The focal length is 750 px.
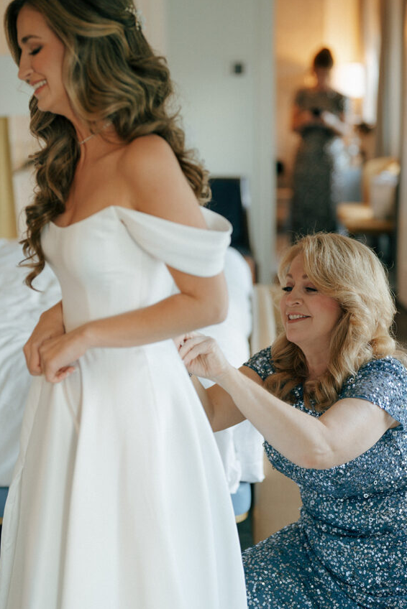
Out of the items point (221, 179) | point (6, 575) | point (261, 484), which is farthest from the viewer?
point (221, 179)

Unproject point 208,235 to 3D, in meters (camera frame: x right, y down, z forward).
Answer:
(0.01, -0.10, 1.08)

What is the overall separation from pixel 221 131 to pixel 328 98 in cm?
136

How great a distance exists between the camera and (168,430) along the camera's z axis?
119cm

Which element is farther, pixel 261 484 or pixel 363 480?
pixel 261 484

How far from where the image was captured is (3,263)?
313 centimetres

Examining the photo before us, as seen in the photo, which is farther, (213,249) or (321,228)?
(321,228)

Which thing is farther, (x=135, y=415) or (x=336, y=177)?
(x=336, y=177)

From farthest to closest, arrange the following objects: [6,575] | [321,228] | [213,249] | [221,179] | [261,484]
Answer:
[321,228] > [221,179] > [261,484] > [6,575] > [213,249]

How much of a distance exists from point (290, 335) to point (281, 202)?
803 cm

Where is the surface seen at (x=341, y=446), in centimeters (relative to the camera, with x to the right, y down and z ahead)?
(24, 25, 133)

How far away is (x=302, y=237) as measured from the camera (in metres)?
1.65

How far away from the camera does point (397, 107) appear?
25.5 feet

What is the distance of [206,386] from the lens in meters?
2.02

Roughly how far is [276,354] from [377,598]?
53cm

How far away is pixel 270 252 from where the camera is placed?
236 inches

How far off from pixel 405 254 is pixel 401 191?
0.49 metres

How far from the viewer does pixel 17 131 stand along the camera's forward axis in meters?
4.68

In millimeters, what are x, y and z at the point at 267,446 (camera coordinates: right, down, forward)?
(138, 303, 1607)

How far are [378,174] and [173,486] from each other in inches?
248

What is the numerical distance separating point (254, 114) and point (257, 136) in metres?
0.16

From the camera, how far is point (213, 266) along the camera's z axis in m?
1.10

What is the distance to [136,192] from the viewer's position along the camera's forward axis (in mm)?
1103
